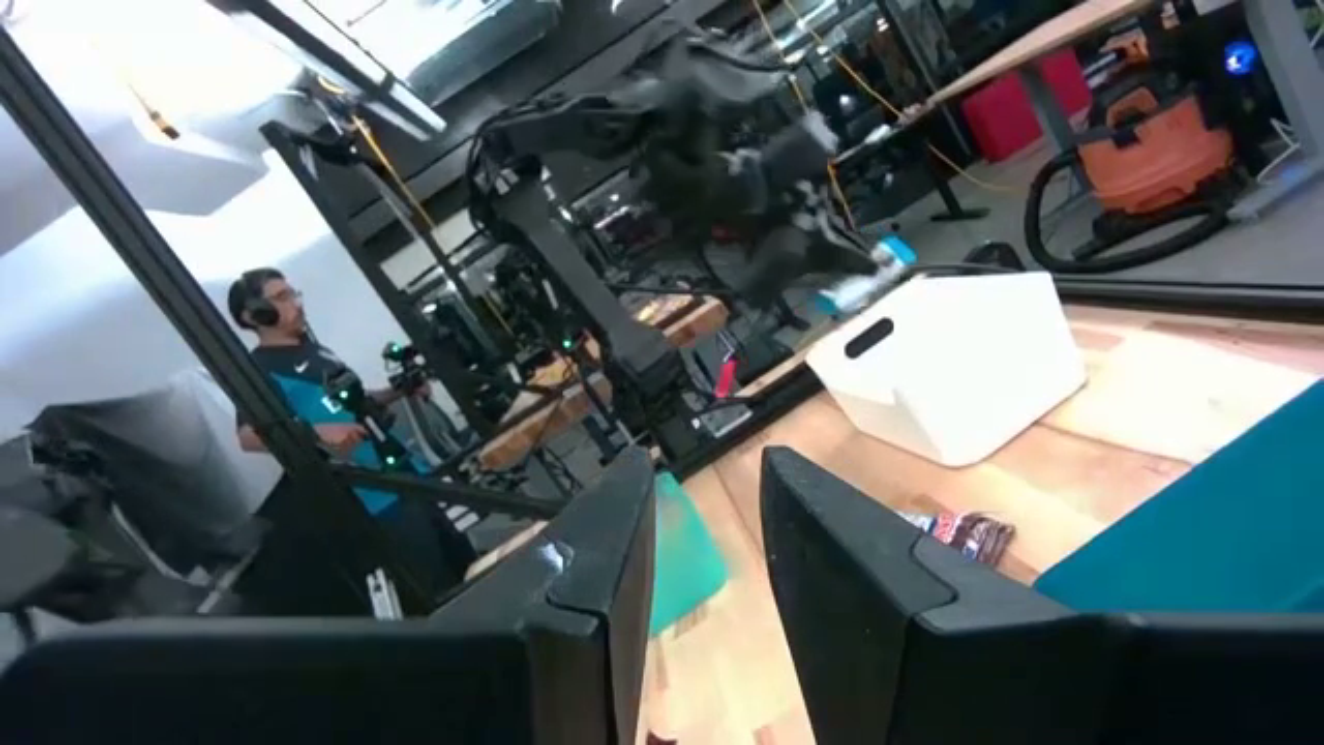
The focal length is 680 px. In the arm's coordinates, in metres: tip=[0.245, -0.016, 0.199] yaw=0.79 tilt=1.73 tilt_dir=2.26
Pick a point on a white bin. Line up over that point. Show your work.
White bin: at (954, 363)
Going straight down, the gripper lands: below the picture
Error right in the picture ≈ 0.137 m
Error up in the picture ≈ 0.337 m
Picture right, in the arm's axes = (cos(yaw), sin(yaw)) = (cos(0.79), sin(0.79)) = (0.704, 0.710)
Picture up, in the arm's axes = (-sin(yaw), cos(yaw)) = (-0.710, 0.704)
Move = error right * picture right + error up * picture up = 0.137 * (0.704, 0.710) + 0.337 * (-0.710, 0.704) = (-0.143, 0.335) m
Target = tip + move = (0.245, -0.016) + (-0.143, 0.335) = (0.102, 0.319) m
Length of the move = sqrt((-0.143)^2 + 0.335^2) = 0.364 m
Lined up before the move (within 0.02 m)? 0.364 >= 0.02, so no
